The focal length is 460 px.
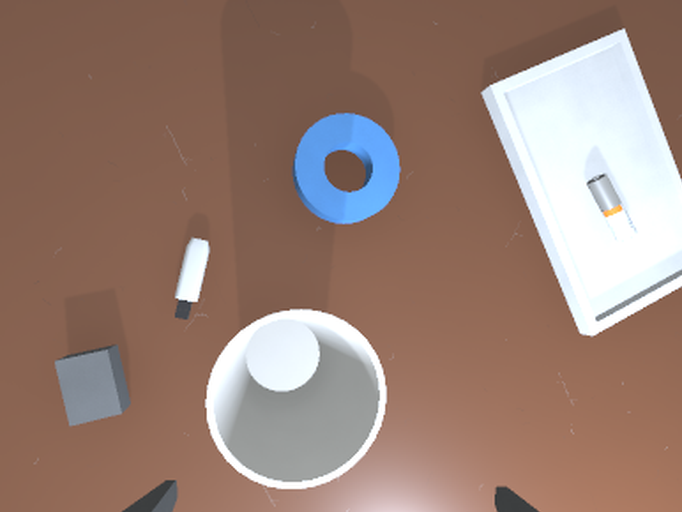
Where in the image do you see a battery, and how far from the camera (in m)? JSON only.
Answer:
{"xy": [612, 207], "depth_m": 0.334}

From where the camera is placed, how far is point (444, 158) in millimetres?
328

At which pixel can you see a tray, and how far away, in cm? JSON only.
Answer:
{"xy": [585, 140], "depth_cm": 34.7}

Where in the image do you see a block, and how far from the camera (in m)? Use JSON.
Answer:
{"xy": [92, 385], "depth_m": 0.260}

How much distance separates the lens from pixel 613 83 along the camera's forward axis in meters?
0.35

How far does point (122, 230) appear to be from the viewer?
28.6cm

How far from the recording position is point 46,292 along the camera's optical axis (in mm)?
276

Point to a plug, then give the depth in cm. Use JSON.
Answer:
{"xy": [191, 276], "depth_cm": 28.2}

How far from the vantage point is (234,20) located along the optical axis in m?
0.30

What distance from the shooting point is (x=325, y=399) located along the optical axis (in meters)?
0.26

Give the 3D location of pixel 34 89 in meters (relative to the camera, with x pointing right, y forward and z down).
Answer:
(-0.184, 0.280, -0.099)

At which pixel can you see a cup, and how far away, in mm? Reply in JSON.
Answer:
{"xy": [295, 399], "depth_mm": 280}

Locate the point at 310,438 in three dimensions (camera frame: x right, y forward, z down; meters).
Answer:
(-0.016, 0.228, 0.094)

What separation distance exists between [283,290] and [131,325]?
0.10 metres

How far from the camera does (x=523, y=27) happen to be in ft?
1.13

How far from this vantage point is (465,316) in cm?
32.7
